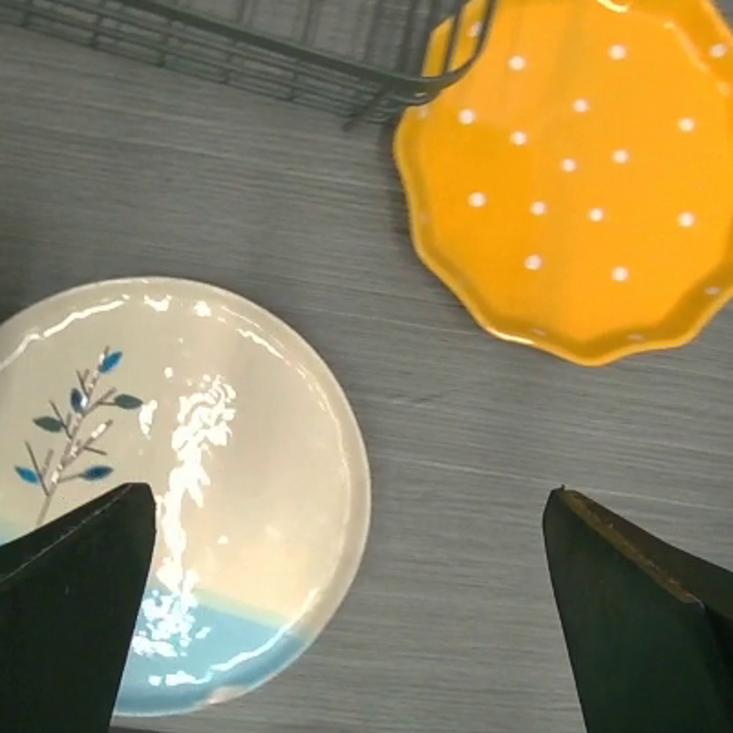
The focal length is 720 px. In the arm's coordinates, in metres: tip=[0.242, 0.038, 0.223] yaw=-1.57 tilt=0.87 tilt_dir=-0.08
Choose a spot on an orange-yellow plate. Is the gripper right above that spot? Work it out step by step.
Orange-yellow plate: at (594, 156)
Where the gripper would land: (312, 444)
Error right in the image ≈ 0.141 m
Error up in the image ≈ 0.146 m
Image right, in the arm's axes = (cos(yaw), sin(yaw)) = (cos(-1.57), sin(-1.57)) = (0.001, -1.000)
Image up, in the arm's axes = (-sin(yaw), cos(yaw)) = (1.000, 0.001)
Move = error right × image right + error up × image up = 0.141 × (0.001, -1.000) + 0.146 × (1.000, 0.001) = (0.146, -0.141) m
Target = tip + move = (0.242, 0.038) + (0.146, -0.141) = (0.388, -0.103) m
Length of the move = √(0.146² + (-0.141)²) = 0.203 m
Lined up (within 0.02 m)? 0.203 ≥ 0.02, so no
